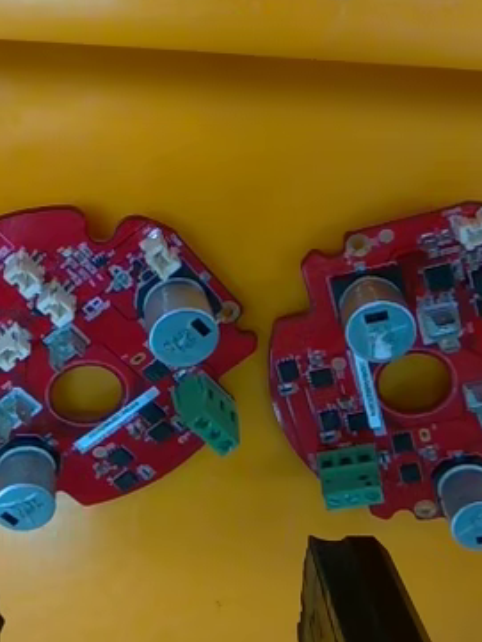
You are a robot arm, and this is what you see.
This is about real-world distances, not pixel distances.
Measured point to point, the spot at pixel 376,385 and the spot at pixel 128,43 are 127 mm apart.
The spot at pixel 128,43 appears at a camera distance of 94 mm.
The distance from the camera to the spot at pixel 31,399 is 181 mm.
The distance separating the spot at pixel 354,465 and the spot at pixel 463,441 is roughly 30 mm.
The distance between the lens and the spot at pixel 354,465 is 200 mm.
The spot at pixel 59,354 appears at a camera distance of 173 mm.
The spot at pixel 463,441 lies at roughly 203 mm from the camera.
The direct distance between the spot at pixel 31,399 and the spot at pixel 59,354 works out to 18 mm.
